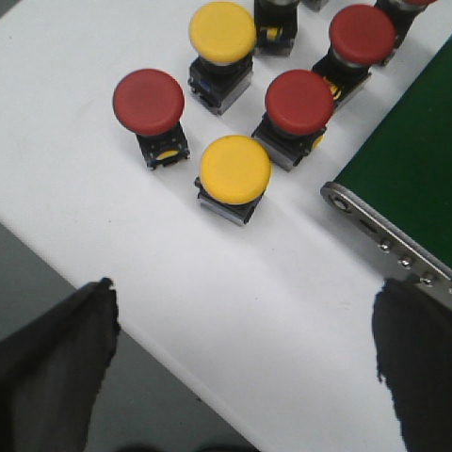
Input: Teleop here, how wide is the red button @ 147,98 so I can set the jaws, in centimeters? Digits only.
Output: 3.7
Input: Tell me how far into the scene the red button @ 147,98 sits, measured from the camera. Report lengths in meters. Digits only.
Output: 0.247
